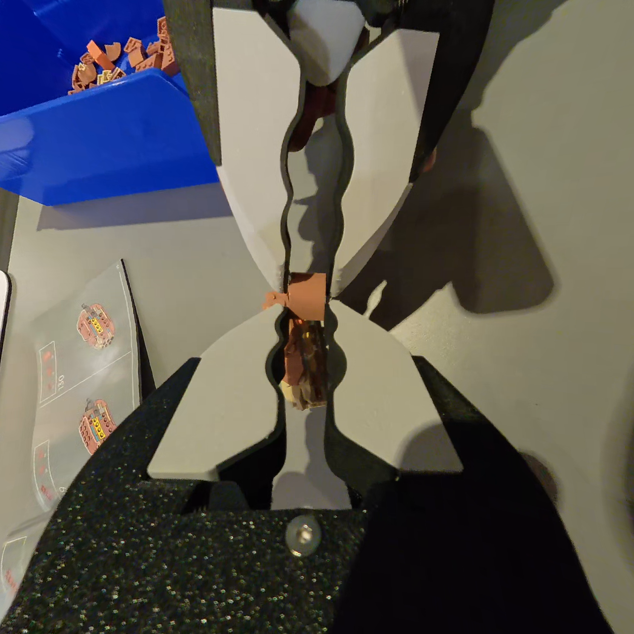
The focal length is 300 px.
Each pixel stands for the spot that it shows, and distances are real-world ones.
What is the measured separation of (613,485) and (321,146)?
26.3 cm

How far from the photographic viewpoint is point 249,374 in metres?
0.087

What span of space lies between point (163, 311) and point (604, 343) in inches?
11.35

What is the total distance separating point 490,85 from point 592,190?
0.304 feet

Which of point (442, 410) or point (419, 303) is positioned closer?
point (442, 410)

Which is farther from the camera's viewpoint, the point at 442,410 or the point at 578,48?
the point at 578,48

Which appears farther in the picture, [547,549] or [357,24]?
[357,24]

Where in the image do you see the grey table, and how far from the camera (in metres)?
(532,162), 0.185 metres

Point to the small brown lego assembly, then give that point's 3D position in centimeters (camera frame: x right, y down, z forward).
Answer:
(305,362), at (-0.7, 2.5, 15.8)

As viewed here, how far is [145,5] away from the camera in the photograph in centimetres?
30.5

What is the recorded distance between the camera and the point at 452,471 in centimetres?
6.3

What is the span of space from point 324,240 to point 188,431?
172mm

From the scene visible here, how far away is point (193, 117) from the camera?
0.181m

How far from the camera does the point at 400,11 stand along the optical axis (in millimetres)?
98

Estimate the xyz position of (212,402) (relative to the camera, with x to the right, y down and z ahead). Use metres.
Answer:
(-0.027, 0.023, 0.077)

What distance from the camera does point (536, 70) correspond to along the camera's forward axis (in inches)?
7.73

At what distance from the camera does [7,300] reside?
0.321m

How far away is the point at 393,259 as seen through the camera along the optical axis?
0.199m

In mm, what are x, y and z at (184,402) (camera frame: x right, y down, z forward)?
(-35, 23, 77)
